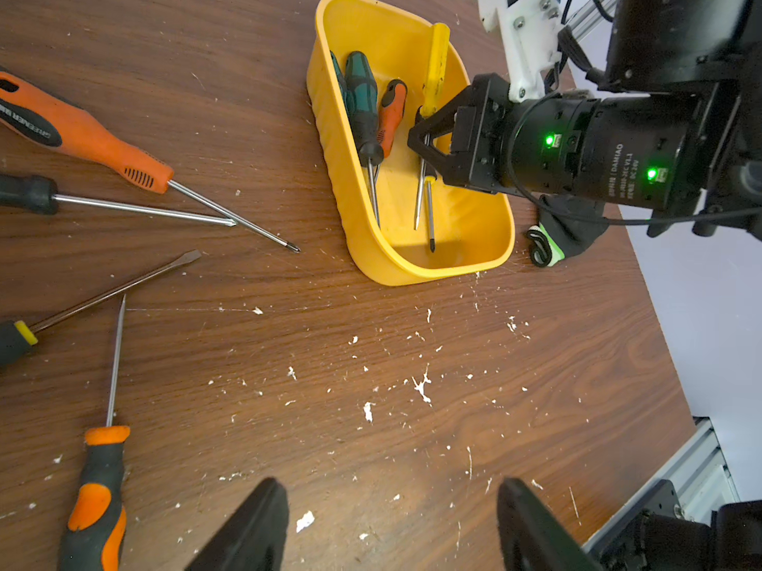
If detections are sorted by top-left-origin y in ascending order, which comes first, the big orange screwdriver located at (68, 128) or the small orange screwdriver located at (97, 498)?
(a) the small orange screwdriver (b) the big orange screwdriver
b

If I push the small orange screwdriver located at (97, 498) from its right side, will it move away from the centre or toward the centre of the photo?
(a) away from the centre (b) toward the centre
a

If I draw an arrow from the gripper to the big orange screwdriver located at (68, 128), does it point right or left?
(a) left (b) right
a

